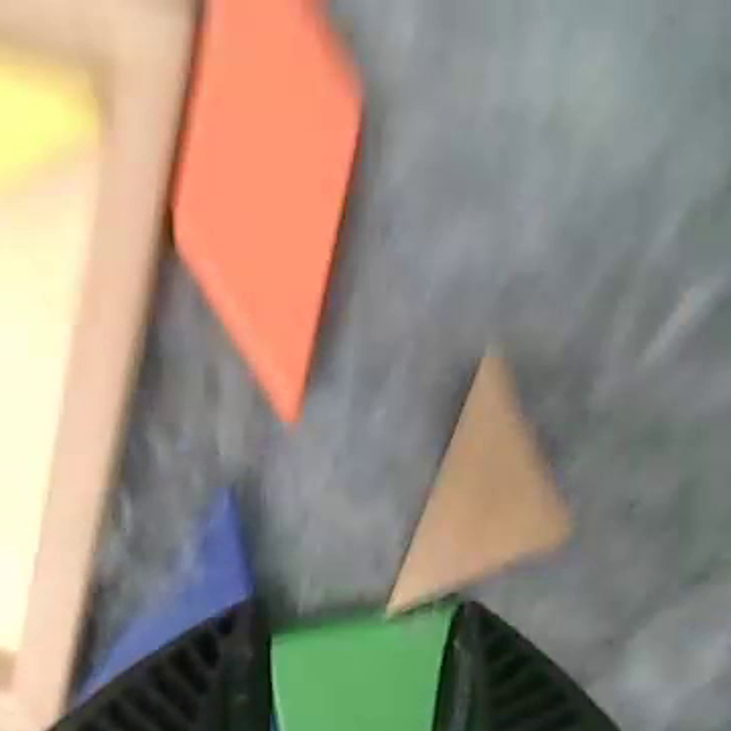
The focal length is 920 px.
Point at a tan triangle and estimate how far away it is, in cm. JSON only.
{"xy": [488, 498], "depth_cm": 15.7}
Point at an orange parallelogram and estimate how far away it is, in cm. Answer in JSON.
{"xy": [264, 193], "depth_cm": 14.2}
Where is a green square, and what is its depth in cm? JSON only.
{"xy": [362, 715], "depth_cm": 16.4}
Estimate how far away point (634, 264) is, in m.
0.15
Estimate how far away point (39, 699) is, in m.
0.16
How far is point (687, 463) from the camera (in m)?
0.16
